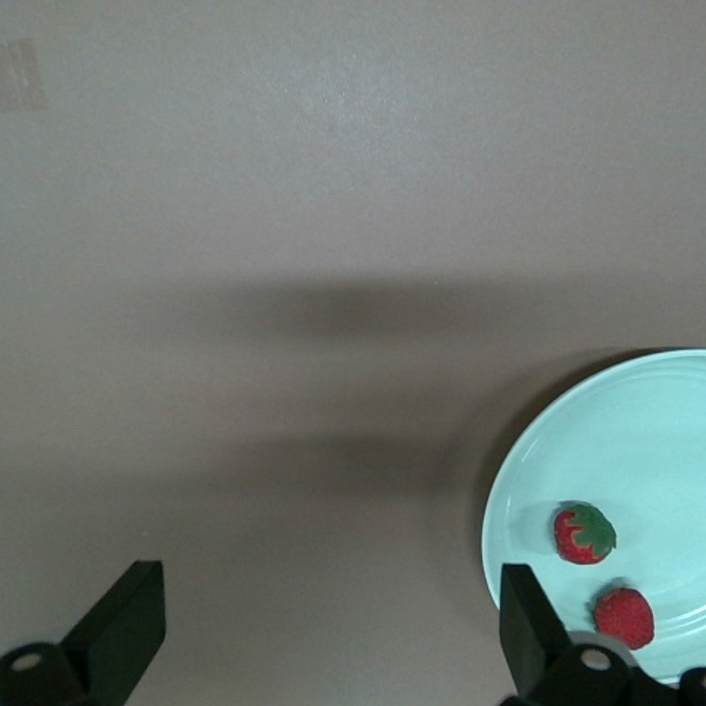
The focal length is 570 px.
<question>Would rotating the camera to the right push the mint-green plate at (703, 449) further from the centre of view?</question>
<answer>No</answer>
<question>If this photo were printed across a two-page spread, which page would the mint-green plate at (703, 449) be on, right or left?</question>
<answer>Right</answer>
